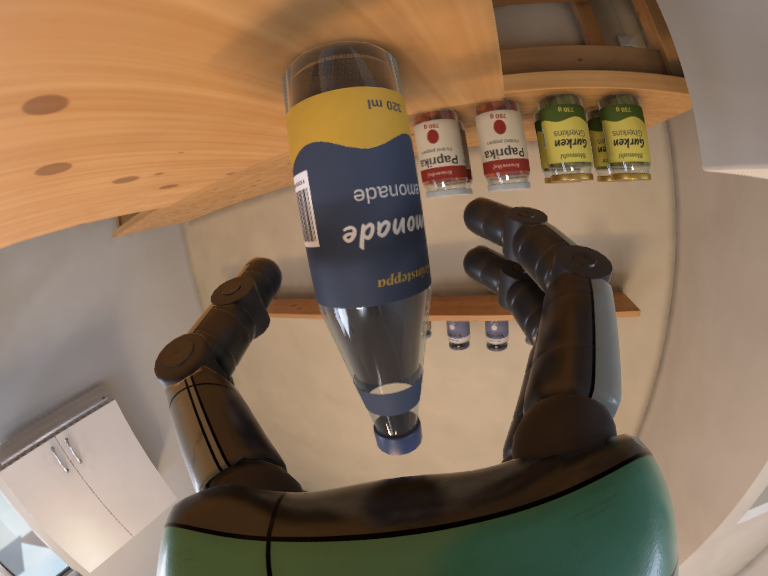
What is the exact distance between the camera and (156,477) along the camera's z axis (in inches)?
43.15

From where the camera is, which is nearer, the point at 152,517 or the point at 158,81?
the point at 158,81

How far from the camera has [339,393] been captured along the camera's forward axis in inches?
60.48

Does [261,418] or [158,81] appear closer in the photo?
[158,81]

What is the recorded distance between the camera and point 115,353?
1247mm

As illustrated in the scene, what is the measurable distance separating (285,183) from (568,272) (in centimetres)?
127.5

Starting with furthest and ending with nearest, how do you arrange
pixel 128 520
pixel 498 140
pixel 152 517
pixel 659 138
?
pixel 152 517 > pixel 128 520 > pixel 659 138 > pixel 498 140

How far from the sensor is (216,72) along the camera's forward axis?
9.8 cm

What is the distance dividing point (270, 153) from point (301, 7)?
228 mm

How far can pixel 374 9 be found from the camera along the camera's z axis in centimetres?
7.9

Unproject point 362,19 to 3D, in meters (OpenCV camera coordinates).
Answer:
(-0.008, -0.104, 0.085)

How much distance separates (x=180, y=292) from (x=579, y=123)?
2161mm

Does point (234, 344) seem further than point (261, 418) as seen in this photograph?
No

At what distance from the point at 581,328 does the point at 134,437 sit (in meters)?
1.805

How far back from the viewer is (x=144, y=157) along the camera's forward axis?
164mm

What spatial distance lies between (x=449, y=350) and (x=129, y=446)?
1.657 meters

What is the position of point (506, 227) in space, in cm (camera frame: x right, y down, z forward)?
(4.3, -2.1, 10.1)

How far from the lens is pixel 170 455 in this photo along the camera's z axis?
1.465 metres

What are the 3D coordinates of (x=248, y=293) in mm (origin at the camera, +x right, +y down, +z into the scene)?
(-47, 2, 100)

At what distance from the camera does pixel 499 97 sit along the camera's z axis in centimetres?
19.2

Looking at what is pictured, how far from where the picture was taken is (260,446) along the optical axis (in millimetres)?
55

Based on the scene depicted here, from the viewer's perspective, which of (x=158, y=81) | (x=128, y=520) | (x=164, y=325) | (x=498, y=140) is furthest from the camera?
(x=164, y=325)

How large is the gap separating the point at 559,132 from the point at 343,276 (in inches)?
19.99
